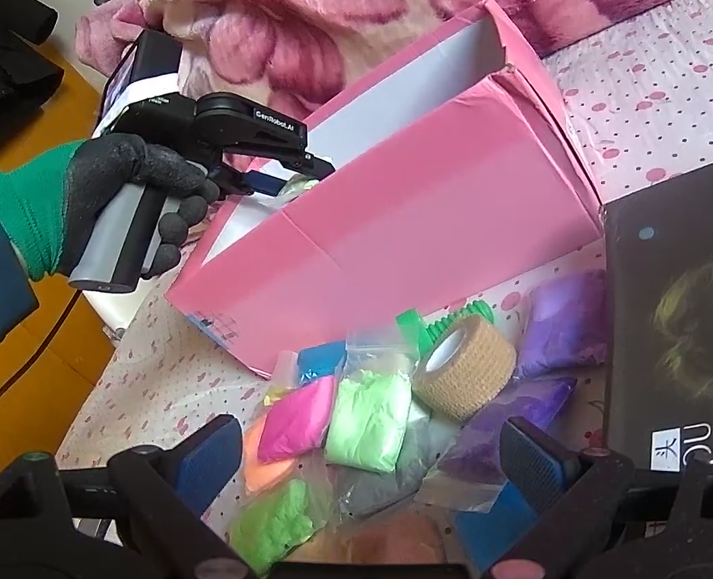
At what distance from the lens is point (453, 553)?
6.73 inches

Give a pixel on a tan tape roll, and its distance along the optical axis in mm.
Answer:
[466, 370], 206 mm

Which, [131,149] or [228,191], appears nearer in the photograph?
[131,149]

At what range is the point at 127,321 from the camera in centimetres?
98.8

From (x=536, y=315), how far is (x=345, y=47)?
45.2 cm

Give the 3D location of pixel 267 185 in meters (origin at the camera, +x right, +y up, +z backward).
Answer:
(-0.077, 0.090, -0.425)

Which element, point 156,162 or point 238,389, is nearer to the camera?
point 156,162

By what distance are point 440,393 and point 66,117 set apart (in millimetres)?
1642

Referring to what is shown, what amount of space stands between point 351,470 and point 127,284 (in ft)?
0.567

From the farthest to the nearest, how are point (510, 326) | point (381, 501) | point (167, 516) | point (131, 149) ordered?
1. point (131, 149)
2. point (510, 326)
3. point (381, 501)
4. point (167, 516)

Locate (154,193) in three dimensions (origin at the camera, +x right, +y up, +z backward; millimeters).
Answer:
(-131, 63, -305)

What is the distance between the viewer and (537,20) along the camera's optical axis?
0.434 meters

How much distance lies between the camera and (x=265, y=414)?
322 millimetres

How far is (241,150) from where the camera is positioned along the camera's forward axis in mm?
350

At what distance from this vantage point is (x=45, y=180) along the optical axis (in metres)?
0.243

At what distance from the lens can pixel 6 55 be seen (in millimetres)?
1057

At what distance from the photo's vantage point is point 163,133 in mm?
311

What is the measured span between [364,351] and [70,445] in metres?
0.619
